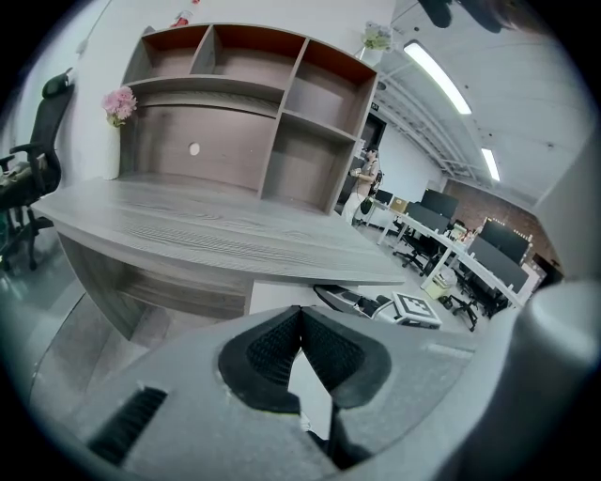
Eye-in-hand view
the spot at pixel column 238, row 310 distance from lens:
20.8 inches
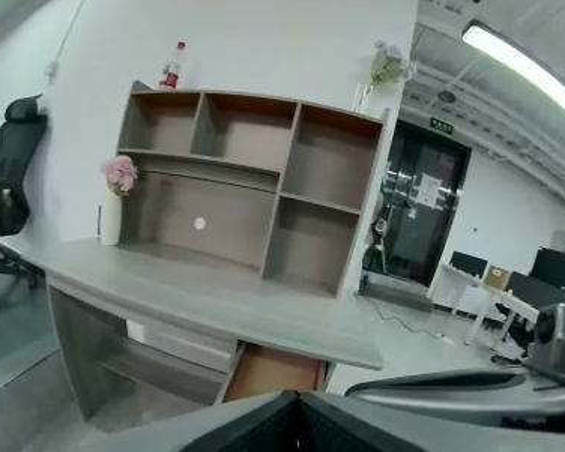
the spot at pixel column 424, row 162 distance from lens:
128.9 inches
